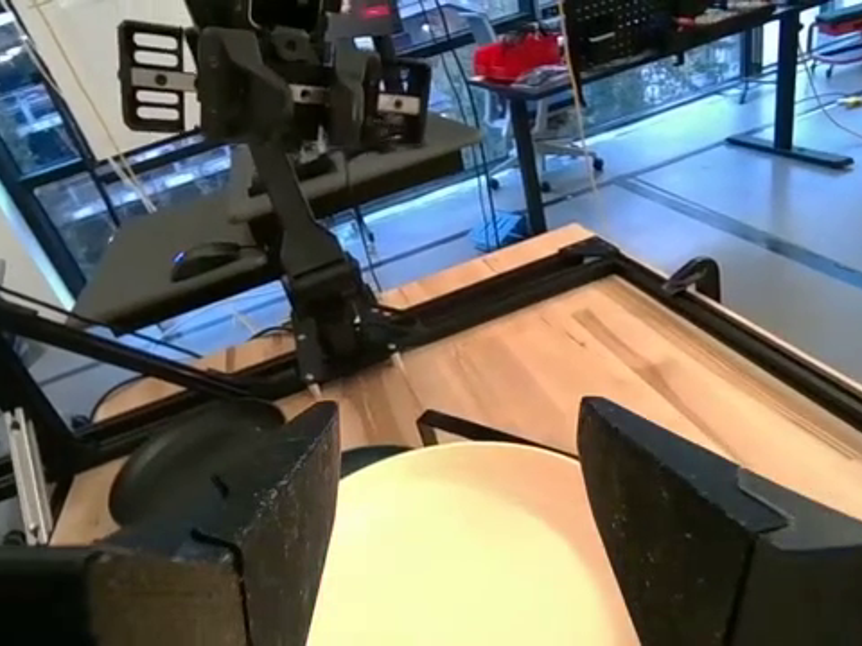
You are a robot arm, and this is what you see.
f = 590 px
Question: Measured only along the gripper's pointing direction, how far away from the fingertips is the pink plate located at <485, 537>? Use a full sentence.
Answer: The forward offset of the pink plate located at <485, 537> from the gripper's fingertips along the tool axis is 4.8 inches.

Question: Tell me which way, left or right, the TCP should go for the pink plate located at <485, 537>. Use a full sentence.
Answer: The pink plate located at <485, 537> is positioned to the gripper's right.

